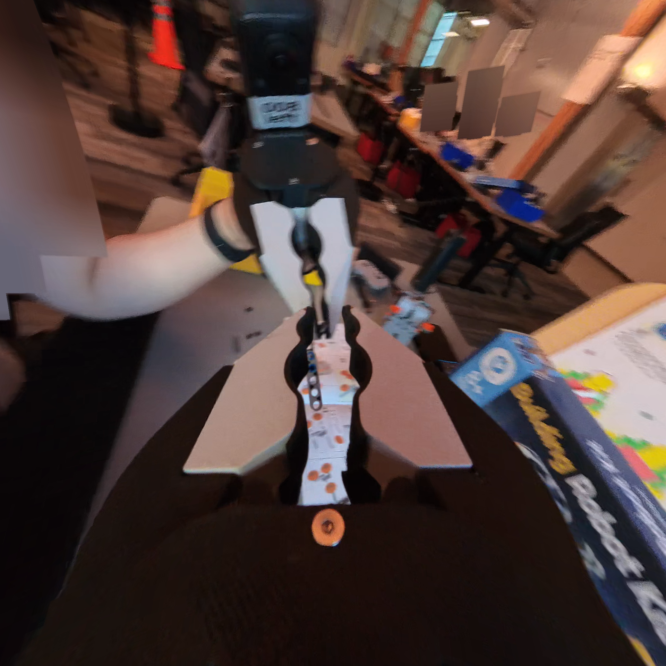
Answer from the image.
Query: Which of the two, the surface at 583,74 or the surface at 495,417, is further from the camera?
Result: The surface at 583,74.
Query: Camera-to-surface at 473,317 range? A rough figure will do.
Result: 232cm.
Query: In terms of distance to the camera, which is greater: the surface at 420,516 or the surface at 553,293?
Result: The surface at 553,293.
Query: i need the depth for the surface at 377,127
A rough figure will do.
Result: 414cm.
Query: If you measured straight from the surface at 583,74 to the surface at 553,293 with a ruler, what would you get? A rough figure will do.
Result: 214cm.
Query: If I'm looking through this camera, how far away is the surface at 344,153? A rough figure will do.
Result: 410cm.
